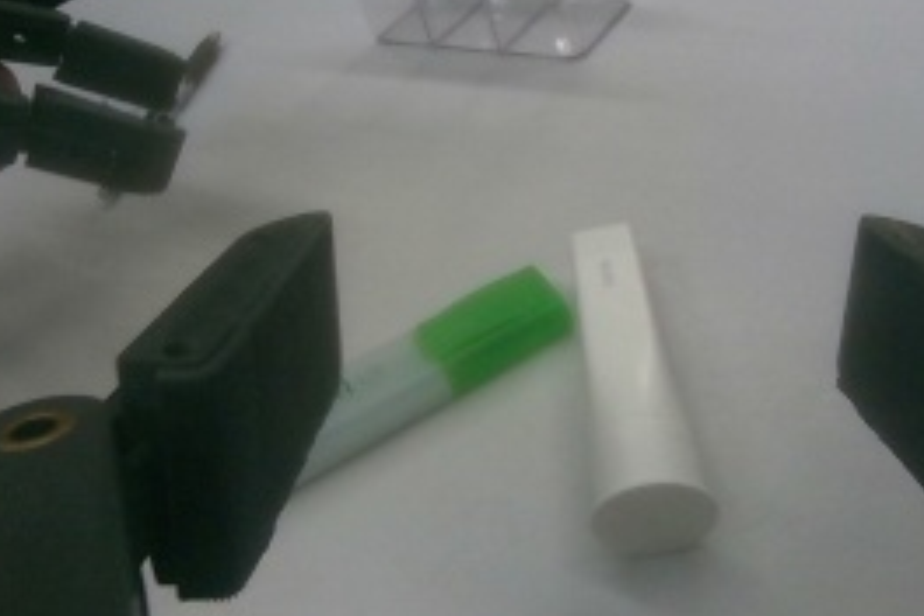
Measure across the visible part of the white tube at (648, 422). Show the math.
True size ≈ 7.8 cm
Edges: (636, 248), (657, 552)
Size in the image = √((657 - 636)² + (552 - 248)²) = 305 px
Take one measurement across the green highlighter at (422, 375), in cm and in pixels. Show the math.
True size ≈ 2.1 cm
Edges: (402, 339), (440, 406)
Size in the image = √((440 - 402)² + (406 - 339)²) = 77 px
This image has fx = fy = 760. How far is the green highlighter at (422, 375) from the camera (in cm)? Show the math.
Distance from the camera = focal length · true size / size in the image = 760 · 2.1 / 77 = 20.7 cm
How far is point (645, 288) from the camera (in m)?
0.20
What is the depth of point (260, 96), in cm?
38.7
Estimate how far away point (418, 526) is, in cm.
18.6
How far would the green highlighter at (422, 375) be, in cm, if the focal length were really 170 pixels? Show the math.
Distance from the camera = focal length · true size / size in the image = 170 · 2.1 / 77 = 4.6 cm
